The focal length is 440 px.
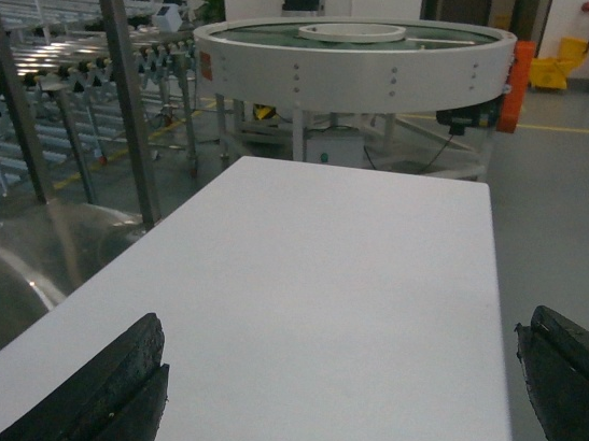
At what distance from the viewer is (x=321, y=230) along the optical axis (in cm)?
66.7

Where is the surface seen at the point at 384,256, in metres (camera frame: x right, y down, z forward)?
(0.126, 0.051, 0.604)

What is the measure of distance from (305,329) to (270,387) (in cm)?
8.6

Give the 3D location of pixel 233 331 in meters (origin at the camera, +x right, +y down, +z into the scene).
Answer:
(-0.066, 0.121, 0.472)

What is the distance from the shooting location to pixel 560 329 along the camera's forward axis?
0.09 m

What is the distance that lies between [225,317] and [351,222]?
281mm

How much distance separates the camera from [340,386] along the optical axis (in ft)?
1.31

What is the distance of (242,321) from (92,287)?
201 mm

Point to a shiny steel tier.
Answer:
[19,254]

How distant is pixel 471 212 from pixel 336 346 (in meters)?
0.39

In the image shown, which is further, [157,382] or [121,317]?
[121,317]

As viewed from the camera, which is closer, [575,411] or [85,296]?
[575,411]

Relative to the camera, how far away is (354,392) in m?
0.40

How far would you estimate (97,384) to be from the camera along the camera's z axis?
7.6 centimetres

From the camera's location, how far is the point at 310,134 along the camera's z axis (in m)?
1.91

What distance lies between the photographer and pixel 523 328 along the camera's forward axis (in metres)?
0.11

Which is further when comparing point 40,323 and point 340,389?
point 40,323

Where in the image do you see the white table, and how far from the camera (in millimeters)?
(332,287), 539 millimeters

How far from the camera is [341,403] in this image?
383 mm
